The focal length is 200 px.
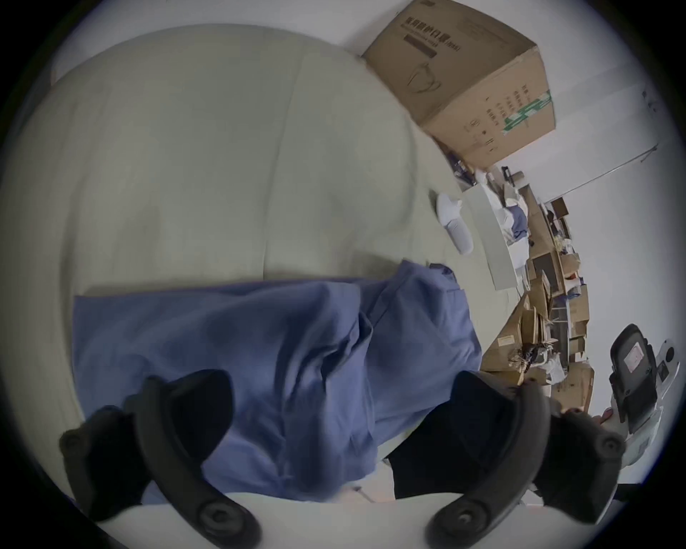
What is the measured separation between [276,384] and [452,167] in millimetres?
658

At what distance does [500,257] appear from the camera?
1.336 feet

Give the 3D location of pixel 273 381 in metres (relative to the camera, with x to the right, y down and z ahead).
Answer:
(-0.051, 0.077, 0.129)

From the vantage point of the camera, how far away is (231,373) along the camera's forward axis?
11.6 centimetres

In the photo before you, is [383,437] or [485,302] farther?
[485,302]

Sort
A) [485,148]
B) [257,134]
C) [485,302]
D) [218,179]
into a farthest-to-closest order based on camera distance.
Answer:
[485,148], [485,302], [257,134], [218,179]

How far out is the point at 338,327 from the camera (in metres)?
0.148

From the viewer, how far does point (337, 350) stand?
146 millimetres

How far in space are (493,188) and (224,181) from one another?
1020 millimetres

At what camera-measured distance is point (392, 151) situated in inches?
12.41

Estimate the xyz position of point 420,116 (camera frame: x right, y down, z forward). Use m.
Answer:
(0.232, -0.479, 0.462)

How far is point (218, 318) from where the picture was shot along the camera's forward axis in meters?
0.122

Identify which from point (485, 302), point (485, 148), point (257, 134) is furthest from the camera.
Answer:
point (485, 148)

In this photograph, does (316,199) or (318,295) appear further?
(316,199)

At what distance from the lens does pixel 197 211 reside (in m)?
0.135

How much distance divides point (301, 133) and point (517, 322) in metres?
1.222

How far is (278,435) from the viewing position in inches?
4.66

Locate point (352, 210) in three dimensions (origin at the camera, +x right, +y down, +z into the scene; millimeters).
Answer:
(10, -73, 222)

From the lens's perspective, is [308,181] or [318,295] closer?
[318,295]

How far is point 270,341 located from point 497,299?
0.526 m

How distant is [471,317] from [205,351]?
39.0cm

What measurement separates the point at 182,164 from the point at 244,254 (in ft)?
0.377

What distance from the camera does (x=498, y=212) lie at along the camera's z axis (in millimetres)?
406
